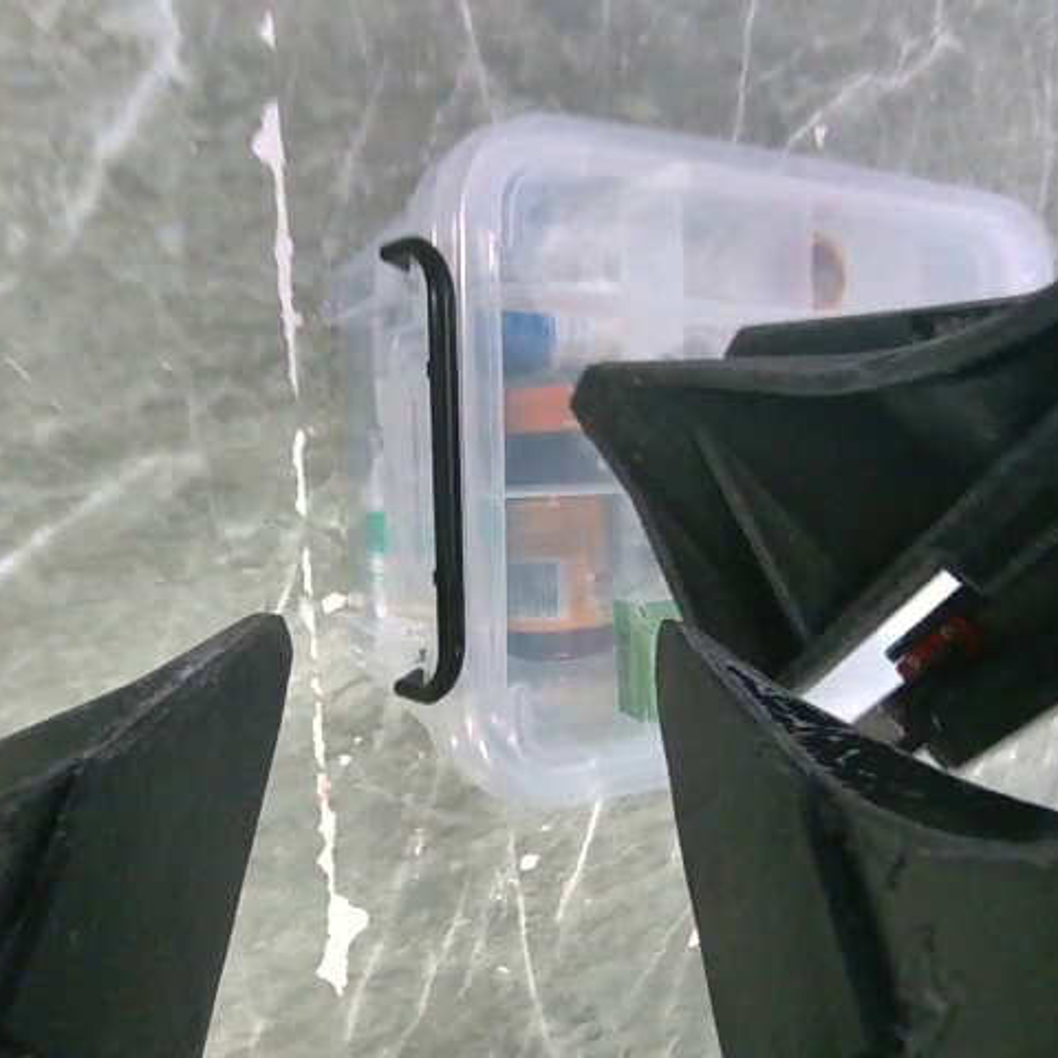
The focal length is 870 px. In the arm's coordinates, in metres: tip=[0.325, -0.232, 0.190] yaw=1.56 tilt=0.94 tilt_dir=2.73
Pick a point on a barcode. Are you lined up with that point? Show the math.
Barcode: pixel (534, 583)
Spot straight below the gripper: (280, 573)
Error right in the image ≈ 0.035 m
Error up in the image ≈ 0.005 m
Image right, in the arm's axes = (cos(yaw), sin(yaw)) = (cos(1.56), sin(1.56)) = (0.011, 1.000)
Image up, in the arm's axes = (-sin(yaw), cos(yaw)) = (-1.000, 0.011)
Move = error right × image right + error up × image up = 0.035 × (0.011, 1.000) + 0.005 × (-1.000, 0.011) = (-0.005, 0.035) m
Goal = tip + move = (0.325, -0.232) + (-0.005, 0.035) = (0.320, -0.197) m
Length of the move = √((-0.005)² + 0.035²) = 0.035 m
Lined up (within 0.02 m)? 0.035 ≥ 0.02, so no
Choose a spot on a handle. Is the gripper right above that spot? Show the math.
Handle: pixel (426, 688)
Spot straight below the gripper: (280, 573)
Error right in the image ≈ 0.008 m
Error up in the image ≈ -0.019 m
Image right, in the arm's axes = (cos(yaw), sin(yaw)) = (cos(1.56), sin(1.56)) = (0.011, 1.000)
Image up, in the arm's axes = (-sin(yaw), cos(yaw)) = (-1.000, 0.011)
Move = error right × image right + error up × image up = 0.008 × (0.011, 1.000) + (-0.019) × (-1.000, 0.011) = (0.019, 0.008) m
Goal = tip + move = (0.325, -0.232) + (0.019, 0.008) = (0.344, -0.224) m
Length of the move = √(0.019² + 0.008²) = 0.021 m
Lined up (within 0.02 m)? 0.021 ≥ 0.02, so no
